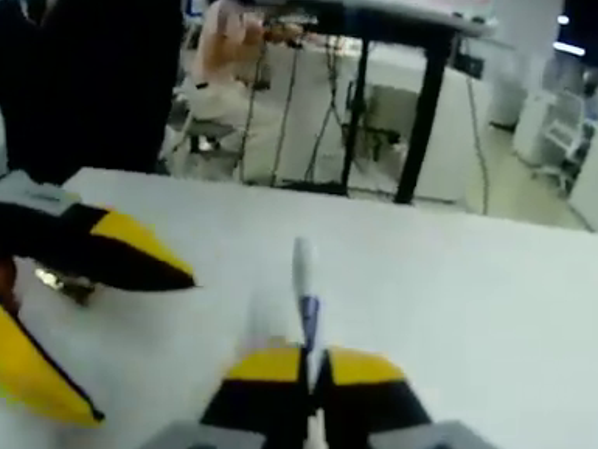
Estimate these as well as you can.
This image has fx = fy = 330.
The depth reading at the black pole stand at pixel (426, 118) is 0.52 metres.
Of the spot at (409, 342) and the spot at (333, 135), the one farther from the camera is the spot at (333, 135).
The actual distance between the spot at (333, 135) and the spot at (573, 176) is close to 2.40 metres.
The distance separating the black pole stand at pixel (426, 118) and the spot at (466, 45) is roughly 4.21 metres.
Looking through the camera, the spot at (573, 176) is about 2.18 metres away.
